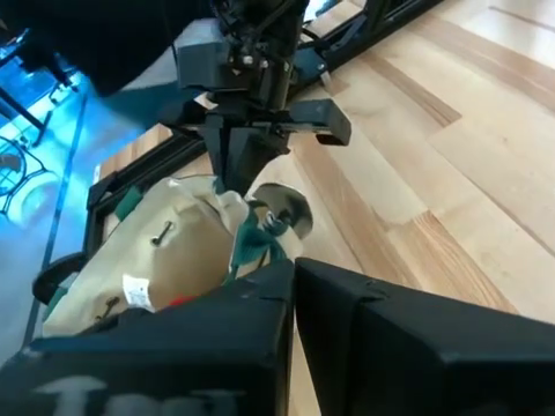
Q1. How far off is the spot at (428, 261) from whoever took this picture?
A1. 31.9 centimeters or so.

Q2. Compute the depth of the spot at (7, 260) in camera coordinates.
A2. It's roughly 263.1 centimeters from the lens.

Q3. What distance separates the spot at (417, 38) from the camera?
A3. Somewhere near 51.2 centimeters.

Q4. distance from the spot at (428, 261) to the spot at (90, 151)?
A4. About 333.1 centimeters, straight-line.

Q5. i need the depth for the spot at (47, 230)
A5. That's 262.3 centimeters.

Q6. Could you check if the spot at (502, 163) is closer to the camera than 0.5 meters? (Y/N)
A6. Y

